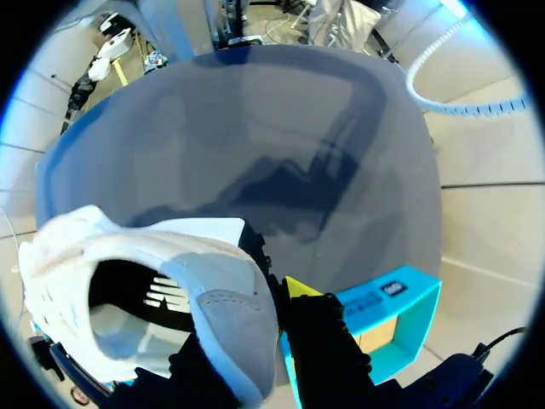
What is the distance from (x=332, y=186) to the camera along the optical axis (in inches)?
13.84

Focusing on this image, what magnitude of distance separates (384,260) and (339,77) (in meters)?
0.48

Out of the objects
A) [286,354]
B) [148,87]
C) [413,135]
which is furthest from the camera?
[413,135]

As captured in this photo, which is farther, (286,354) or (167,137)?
(167,137)

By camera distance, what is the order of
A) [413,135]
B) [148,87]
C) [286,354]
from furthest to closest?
1. [413,135]
2. [148,87]
3. [286,354]

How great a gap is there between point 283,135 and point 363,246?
0.29m

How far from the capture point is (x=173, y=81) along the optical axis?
0.31m

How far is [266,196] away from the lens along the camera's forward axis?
340mm

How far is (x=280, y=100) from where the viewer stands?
33.6 cm

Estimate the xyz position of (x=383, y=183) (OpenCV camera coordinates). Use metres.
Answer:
(0.268, -0.060, 0.364)

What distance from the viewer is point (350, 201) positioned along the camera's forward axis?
356 mm

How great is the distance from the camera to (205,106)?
322mm

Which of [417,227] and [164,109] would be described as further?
[417,227]

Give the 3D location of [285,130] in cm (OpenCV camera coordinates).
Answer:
(3.0, -15.7, 33.9)

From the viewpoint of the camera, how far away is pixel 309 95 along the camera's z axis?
34.2 cm

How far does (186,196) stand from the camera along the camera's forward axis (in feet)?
1.07

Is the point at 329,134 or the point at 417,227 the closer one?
the point at 329,134

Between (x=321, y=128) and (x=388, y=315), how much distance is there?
395 mm

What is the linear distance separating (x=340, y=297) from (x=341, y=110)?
1.384 feet

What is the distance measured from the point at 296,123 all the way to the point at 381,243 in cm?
33.7

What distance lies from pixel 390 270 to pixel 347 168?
0.29 meters

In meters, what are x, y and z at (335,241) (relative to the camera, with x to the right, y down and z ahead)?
(0.136, 0.068, 0.355)

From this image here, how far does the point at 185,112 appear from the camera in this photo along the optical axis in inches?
12.52
